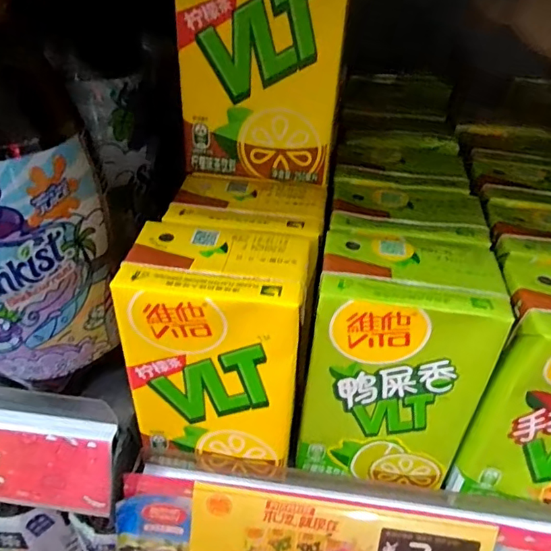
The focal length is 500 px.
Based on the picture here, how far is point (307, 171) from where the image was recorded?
8.71 inches

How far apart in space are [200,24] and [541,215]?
0.160 metres

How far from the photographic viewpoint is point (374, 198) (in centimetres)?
22.2

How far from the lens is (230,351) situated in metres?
0.179

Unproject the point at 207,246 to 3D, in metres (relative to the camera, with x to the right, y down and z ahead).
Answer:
(-0.025, -0.011, 0.184)

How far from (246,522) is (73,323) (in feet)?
0.370

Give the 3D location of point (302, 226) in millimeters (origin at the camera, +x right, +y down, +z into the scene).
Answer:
(11, -19, 198)

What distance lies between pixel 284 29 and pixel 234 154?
55 mm

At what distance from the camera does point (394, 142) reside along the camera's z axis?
274mm

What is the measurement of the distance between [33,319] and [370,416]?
134 millimetres

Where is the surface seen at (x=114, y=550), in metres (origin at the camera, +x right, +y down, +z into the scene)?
(-0.093, 0.158, 0.290)

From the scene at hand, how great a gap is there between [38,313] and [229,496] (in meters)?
0.110

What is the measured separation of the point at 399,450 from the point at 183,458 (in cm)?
9.3

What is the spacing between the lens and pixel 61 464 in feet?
0.702

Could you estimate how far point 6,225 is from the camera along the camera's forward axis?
0.541 feet

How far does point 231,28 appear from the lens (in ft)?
0.630

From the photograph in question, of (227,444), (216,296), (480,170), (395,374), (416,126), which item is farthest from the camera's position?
(416,126)

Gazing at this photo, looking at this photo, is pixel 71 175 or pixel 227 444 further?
pixel 227 444

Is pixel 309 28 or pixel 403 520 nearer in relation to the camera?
pixel 309 28

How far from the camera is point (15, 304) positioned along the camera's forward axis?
0.183 meters

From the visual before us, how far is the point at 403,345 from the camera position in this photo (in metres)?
0.175

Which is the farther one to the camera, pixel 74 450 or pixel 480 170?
pixel 480 170

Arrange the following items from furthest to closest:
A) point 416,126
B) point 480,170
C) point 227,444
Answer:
point 416,126, point 480,170, point 227,444
